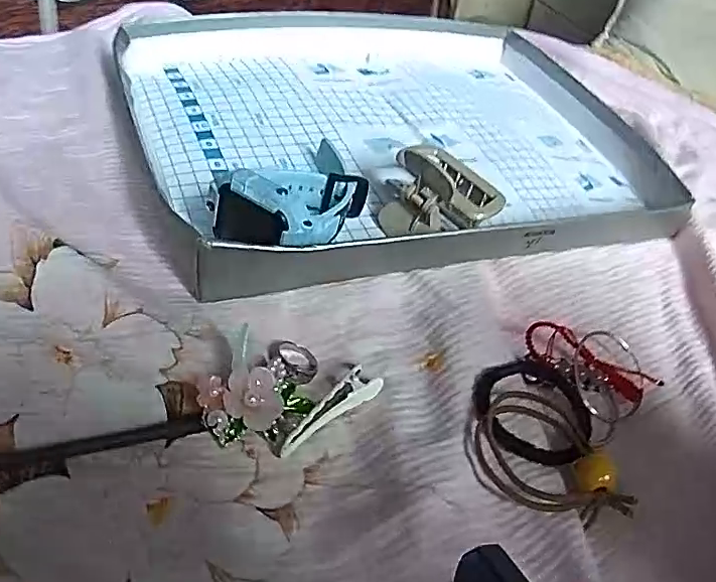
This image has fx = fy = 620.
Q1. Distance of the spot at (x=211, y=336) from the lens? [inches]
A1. 9.9 inches

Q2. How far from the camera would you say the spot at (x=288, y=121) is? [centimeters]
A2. 38.5 centimeters

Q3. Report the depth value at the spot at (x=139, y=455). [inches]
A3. 8.0 inches

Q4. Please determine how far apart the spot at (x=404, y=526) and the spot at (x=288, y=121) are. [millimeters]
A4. 266 millimeters

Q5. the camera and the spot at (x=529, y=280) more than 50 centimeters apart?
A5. No

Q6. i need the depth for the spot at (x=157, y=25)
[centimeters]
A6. 40.3 centimeters

